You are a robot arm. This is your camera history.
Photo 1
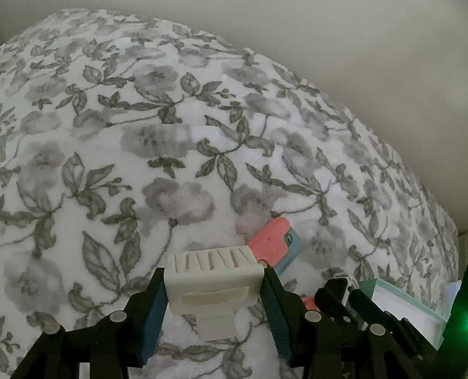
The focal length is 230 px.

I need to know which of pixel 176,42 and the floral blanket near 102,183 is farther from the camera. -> pixel 176,42
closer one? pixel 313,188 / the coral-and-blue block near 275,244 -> the coral-and-blue block near 275,244
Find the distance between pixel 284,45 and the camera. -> approx. 14.8 in
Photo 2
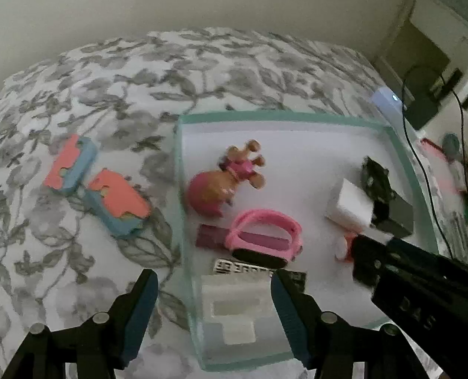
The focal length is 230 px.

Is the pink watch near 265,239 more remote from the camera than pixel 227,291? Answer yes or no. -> yes
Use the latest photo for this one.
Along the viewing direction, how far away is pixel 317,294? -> approx. 7.3 in
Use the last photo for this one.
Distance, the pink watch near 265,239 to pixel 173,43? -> approx. 14.5 in
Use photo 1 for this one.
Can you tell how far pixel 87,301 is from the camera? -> approx. 5.6 in
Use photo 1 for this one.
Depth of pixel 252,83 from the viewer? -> approx. 12.7 in
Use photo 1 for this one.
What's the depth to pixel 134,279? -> approx. 6.5 in
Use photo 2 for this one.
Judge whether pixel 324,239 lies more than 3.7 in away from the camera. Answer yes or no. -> yes
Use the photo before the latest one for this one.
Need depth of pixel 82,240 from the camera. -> approx. 6.5 in
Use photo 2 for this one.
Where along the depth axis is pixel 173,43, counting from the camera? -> approx. 13.5 in
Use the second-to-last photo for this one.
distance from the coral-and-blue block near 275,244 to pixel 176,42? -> approx. 14.3 in
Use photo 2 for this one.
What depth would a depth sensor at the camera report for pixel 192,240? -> approx. 7.7 in
